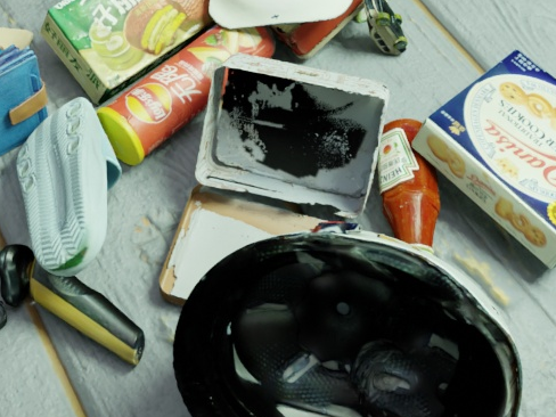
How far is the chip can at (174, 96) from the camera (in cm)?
114.3
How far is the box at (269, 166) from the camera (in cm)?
103.9
